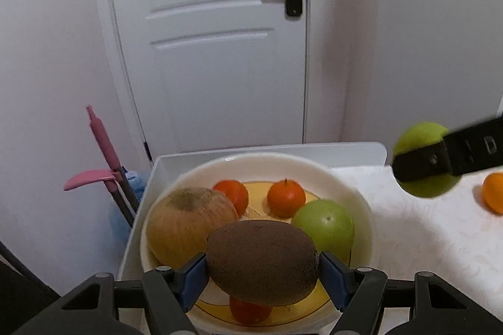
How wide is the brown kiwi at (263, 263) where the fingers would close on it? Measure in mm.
55mm

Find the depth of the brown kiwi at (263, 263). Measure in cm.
The brown kiwi at (263, 263) sits about 13cm away.

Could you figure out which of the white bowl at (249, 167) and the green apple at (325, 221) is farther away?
The white bowl is more distant.

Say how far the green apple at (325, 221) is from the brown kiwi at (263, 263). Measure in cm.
9cm

